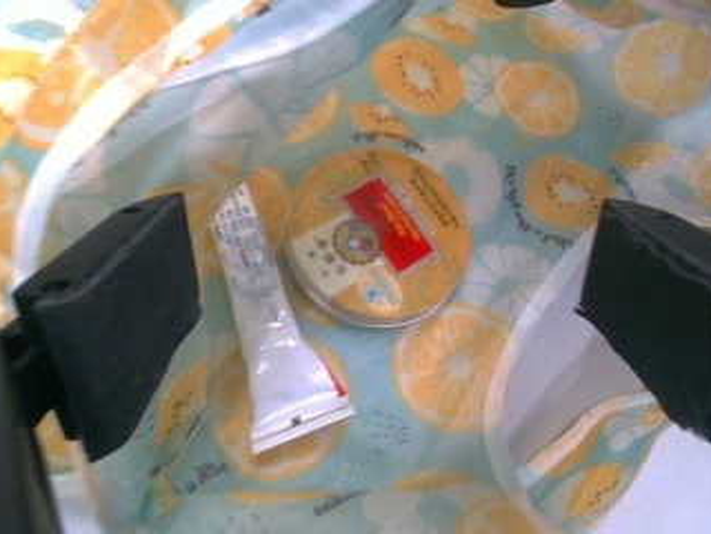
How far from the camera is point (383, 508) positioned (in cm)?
13.8

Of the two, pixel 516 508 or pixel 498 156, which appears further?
pixel 498 156

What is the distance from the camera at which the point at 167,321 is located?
0.287 feet

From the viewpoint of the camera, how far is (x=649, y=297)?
0.079 metres

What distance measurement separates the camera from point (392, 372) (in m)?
0.185

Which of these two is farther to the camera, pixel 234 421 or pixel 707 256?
pixel 234 421

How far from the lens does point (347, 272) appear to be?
172mm

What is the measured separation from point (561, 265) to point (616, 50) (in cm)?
13.7

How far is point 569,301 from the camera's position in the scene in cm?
21.2

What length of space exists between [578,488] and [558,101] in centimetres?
18.8

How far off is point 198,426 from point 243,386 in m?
0.019

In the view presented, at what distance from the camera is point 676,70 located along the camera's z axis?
9.74 inches

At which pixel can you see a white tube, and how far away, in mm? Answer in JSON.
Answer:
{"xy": [269, 334], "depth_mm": 165}

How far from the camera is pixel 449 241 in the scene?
18.4cm

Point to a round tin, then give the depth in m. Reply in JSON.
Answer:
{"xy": [381, 236], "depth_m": 0.179}

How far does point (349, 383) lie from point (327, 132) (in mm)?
112

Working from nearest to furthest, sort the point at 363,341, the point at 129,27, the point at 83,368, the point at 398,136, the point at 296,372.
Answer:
the point at 83,368, the point at 129,27, the point at 296,372, the point at 363,341, the point at 398,136

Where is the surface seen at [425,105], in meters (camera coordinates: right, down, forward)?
(0.035, -0.079, 0.237)

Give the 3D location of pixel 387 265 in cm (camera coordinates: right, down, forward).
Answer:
(1.2, 0.0, 17.5)
